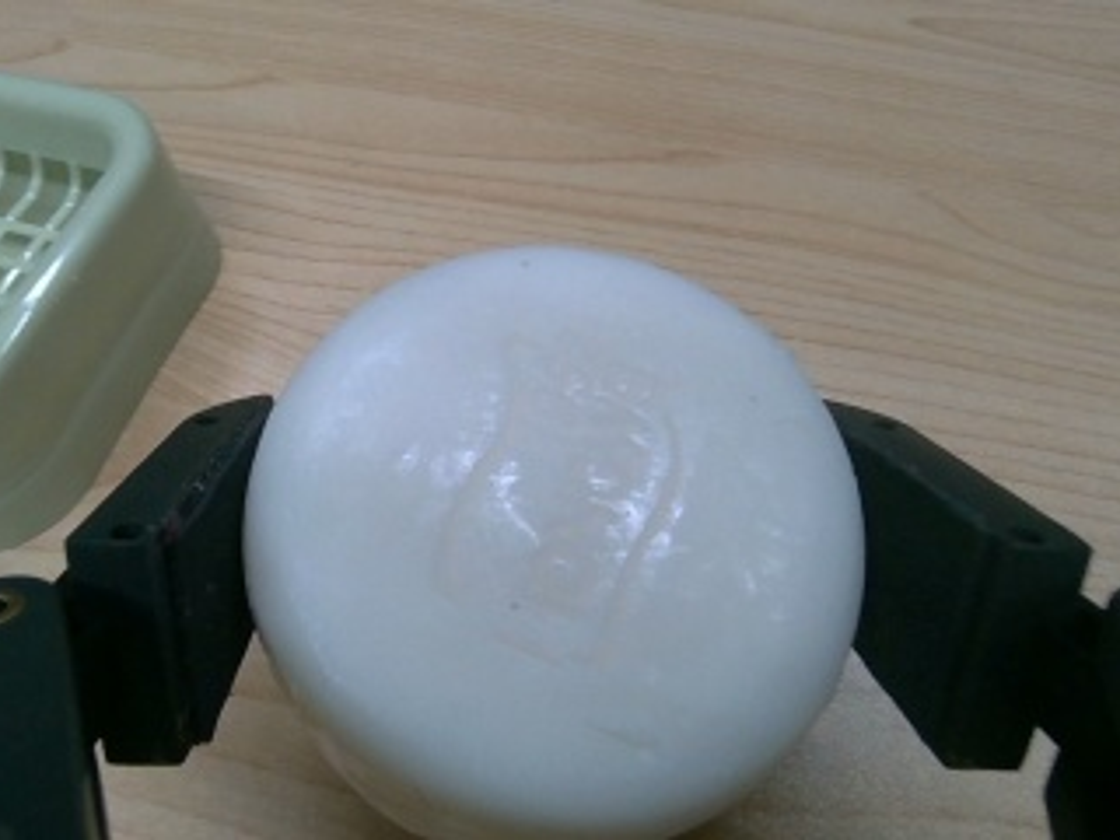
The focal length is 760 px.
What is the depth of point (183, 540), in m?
0.07
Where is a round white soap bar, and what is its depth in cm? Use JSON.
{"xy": [558, 533], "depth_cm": 7.0}
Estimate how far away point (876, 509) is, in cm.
8.3
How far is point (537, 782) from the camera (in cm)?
6.4
